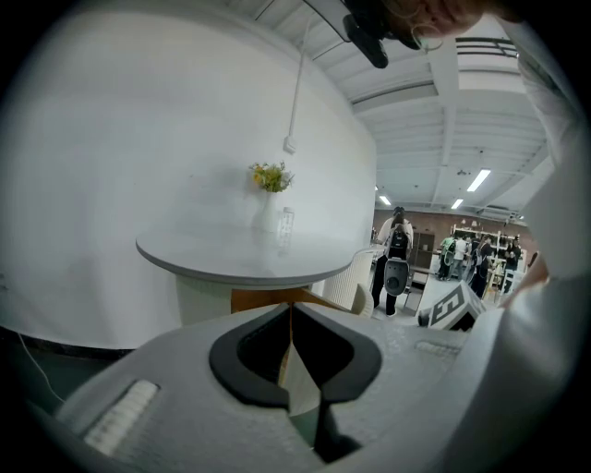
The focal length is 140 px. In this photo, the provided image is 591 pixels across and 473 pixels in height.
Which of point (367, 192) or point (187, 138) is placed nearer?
point (187, 138)

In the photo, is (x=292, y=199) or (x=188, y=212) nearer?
(x=188, y=212)

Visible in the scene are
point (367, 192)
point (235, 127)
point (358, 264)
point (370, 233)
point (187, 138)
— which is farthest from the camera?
point (370, 233)

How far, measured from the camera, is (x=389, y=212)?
5.886 m

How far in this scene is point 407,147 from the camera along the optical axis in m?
2.134

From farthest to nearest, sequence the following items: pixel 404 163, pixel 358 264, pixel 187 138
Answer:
pixel 404 163 > pixel 358 264 > pixel 187 138

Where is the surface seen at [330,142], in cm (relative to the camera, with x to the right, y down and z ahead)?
(34.5, -90.5, 119.2)

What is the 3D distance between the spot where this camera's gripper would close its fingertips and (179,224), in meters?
0.665

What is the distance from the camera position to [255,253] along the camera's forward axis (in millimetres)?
222

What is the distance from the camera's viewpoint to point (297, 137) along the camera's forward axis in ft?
2.979

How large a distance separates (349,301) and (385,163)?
378.8 centimetres

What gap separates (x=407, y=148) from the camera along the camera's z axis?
216.6 cm

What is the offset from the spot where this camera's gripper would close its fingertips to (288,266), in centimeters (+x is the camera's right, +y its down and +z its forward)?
(-1.6, -1.3, 6.6)

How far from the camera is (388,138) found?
2.075 meters

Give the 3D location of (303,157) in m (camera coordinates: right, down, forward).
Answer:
(0.065, -0.591, 0.974)

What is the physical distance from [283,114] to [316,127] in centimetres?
37.6

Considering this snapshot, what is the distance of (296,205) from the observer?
38.93 inches

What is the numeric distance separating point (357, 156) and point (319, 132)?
0.909 meters

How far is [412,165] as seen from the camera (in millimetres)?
2711

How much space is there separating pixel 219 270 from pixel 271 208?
1.952 ft

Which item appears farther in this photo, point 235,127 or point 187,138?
point 235,127

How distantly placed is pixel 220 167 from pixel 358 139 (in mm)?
1990

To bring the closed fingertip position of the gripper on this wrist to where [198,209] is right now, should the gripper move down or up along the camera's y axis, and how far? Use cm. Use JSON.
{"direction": "up", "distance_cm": 17.4}

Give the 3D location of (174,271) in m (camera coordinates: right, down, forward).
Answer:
(-0.120, 0.036, 0.111)

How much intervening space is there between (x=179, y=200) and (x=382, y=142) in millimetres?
3381

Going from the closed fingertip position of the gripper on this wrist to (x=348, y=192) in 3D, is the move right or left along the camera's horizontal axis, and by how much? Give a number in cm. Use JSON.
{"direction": "right", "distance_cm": 62.9}

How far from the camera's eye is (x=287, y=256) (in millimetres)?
236
